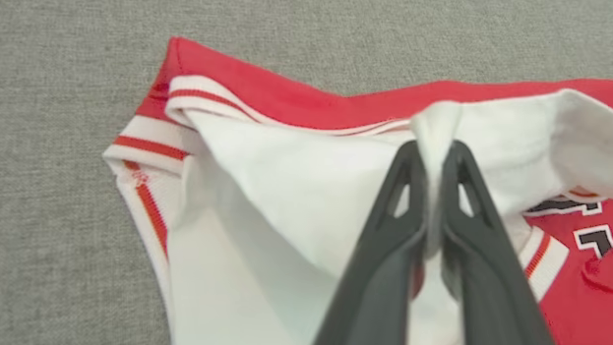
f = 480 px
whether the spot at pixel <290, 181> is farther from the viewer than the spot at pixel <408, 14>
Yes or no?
no
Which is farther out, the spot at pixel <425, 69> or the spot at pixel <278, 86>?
spot at pixel <425, 69>
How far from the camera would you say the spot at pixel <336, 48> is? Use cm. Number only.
22.7
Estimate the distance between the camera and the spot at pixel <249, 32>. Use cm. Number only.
22.3
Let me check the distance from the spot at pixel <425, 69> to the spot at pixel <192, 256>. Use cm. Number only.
13.8
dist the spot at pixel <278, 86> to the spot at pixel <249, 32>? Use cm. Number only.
4.6
